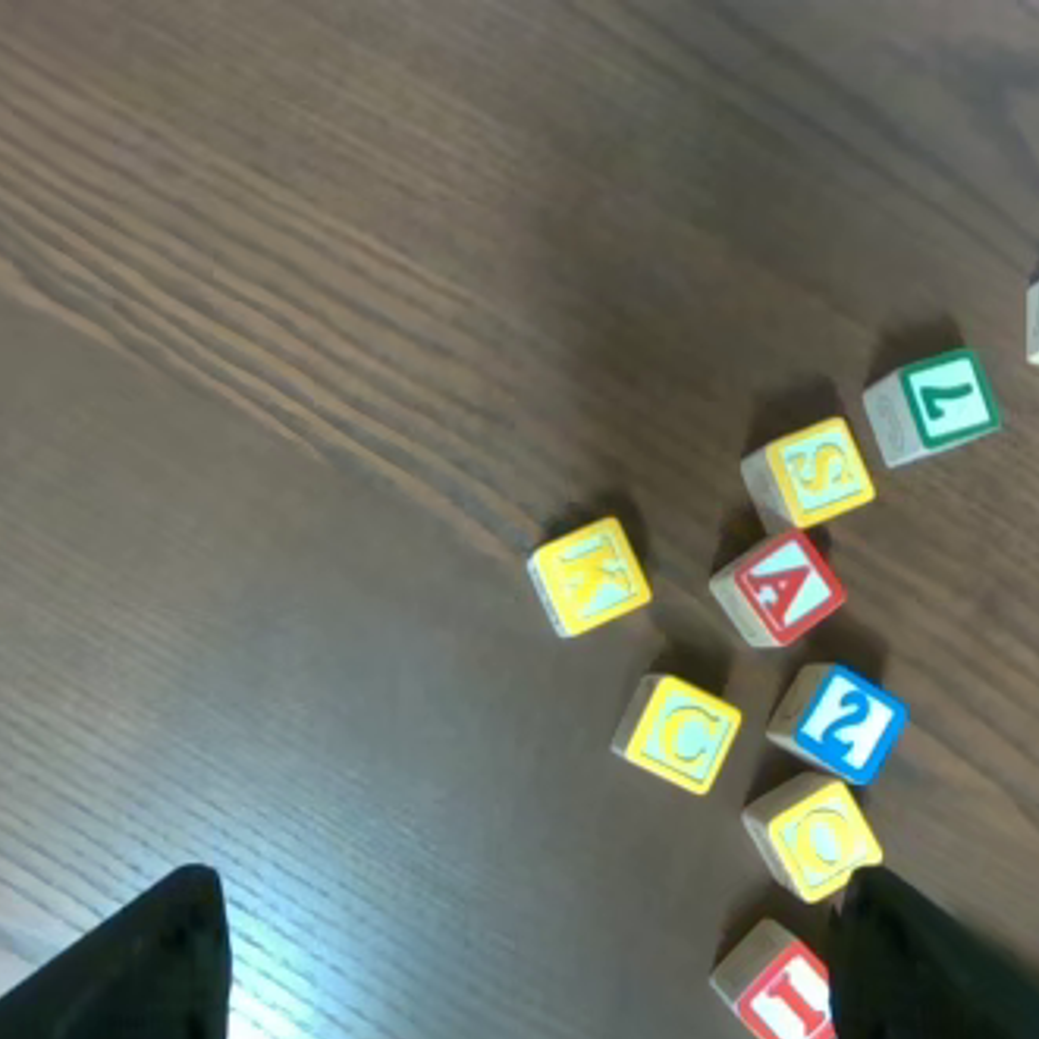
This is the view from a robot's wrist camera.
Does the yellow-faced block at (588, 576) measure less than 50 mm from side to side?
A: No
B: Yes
B

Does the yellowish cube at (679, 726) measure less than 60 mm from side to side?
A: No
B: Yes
B

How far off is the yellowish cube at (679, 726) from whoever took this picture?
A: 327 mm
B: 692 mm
A

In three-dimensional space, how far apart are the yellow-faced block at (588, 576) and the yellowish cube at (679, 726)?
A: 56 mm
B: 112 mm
A

